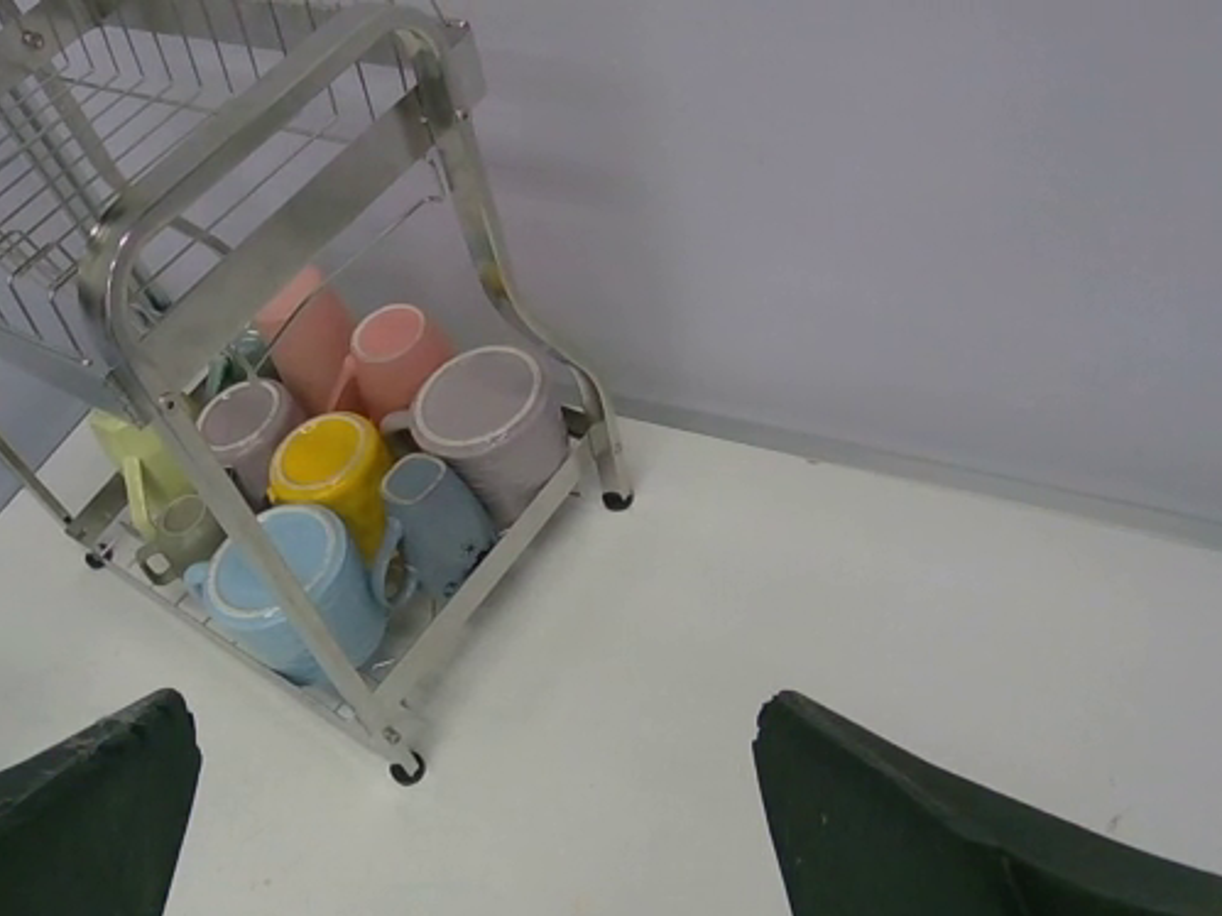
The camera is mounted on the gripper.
- What depth does the camera see the yellow mug at (331,464) at?
- 65.0 cm, roughly.
- What width must the gripper clear to close on the cup at (446,527)?
- Probably around 5.8 cm.
- Compute the real length of the cup at (446,527).
- Best guess, 8.4 cm.
- Can you tell how far the cup at (446,527) is from the camera?
- It's roughly 62.0 cm from the lens.
